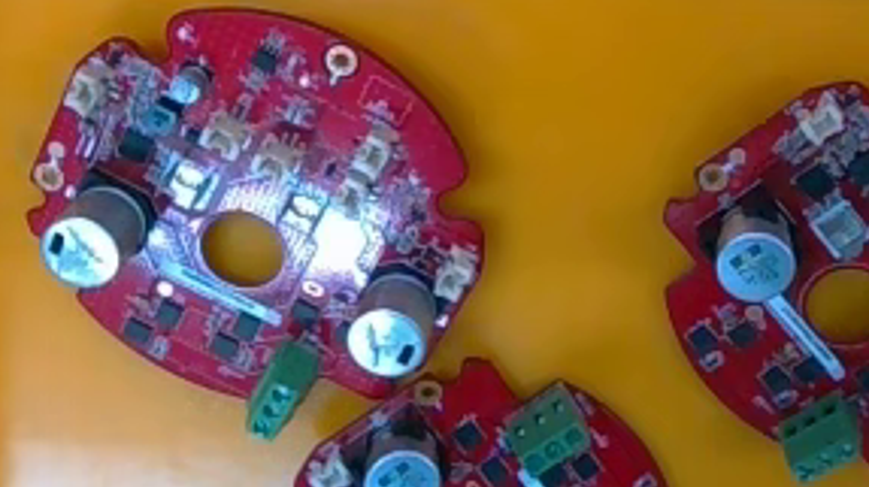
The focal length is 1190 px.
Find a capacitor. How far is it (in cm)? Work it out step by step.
Position in the image: (92, 234)
Opposite edges: (55, 276), (134, 196)
Size in pixels = sqrt((134 - 55)**2 + (276 - 196)**2) = 112 px
Physical size ~ 2.1 cm
Distance from the camera = focal length * physical size / size in pixels = 1190 * 2.1 / 112 = 22.3 cm
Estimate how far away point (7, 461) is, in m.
0.269
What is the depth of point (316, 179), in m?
0.242
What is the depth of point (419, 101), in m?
0.236
